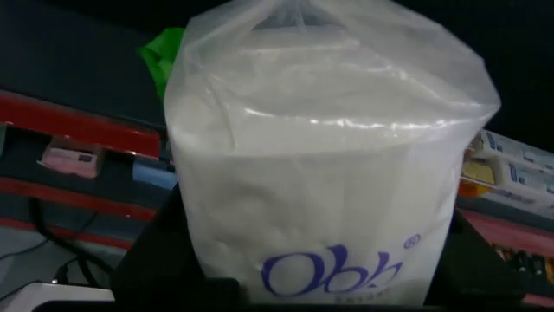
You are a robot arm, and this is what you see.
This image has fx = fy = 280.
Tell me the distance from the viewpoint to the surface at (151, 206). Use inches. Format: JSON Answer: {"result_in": 27.7}
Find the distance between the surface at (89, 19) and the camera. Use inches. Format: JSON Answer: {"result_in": 15.2}
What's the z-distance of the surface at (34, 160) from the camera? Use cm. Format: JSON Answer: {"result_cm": 67.5}
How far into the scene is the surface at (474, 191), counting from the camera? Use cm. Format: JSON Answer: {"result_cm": 39.1}
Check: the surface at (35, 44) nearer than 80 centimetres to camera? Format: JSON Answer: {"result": true}
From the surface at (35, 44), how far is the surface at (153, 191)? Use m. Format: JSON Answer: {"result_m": 0.428}
